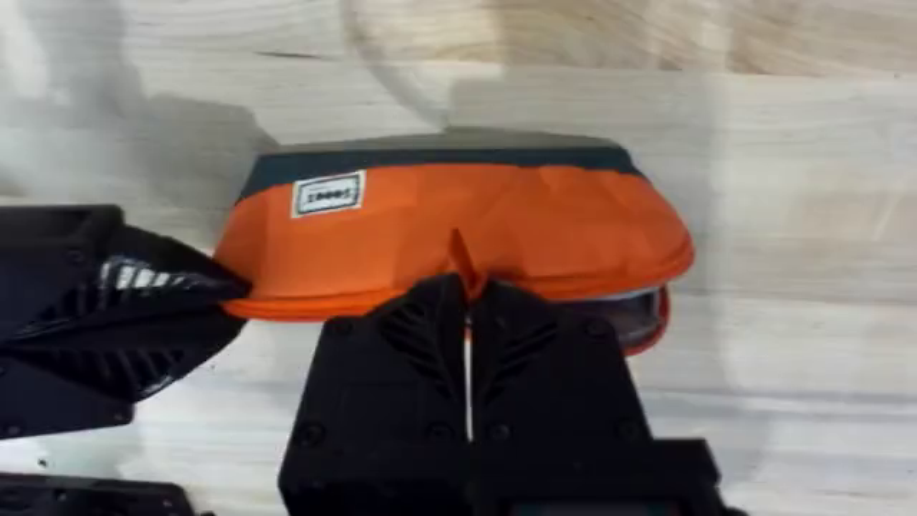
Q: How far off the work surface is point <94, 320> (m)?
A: 0.12m
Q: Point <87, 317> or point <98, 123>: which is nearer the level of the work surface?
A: point <98, 123>
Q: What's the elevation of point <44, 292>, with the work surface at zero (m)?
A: 0.13m
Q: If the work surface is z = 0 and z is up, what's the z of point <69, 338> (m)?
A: 0.12m
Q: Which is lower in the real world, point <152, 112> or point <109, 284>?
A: point <152, 112>
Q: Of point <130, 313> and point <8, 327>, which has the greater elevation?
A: point <8, 327>
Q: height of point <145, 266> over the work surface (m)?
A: 0.10m
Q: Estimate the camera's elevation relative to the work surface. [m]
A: 0.27m
